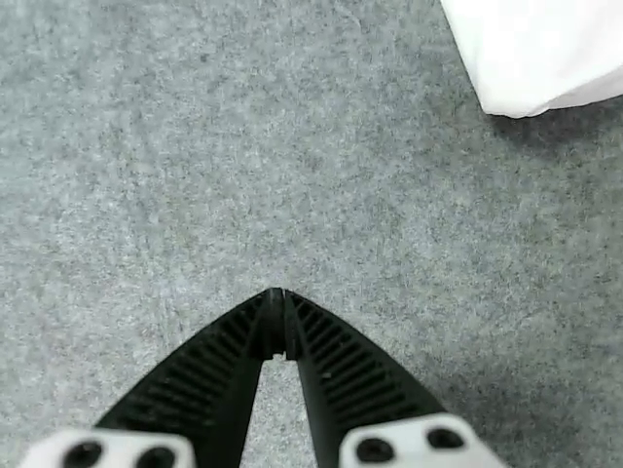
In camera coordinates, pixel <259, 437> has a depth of nine inches.
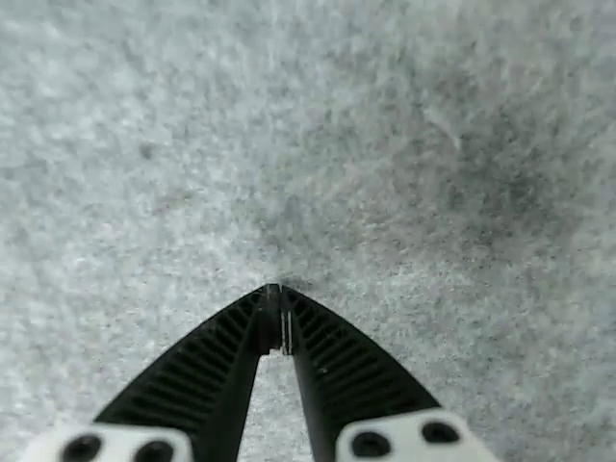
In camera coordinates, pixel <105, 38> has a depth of four inches.
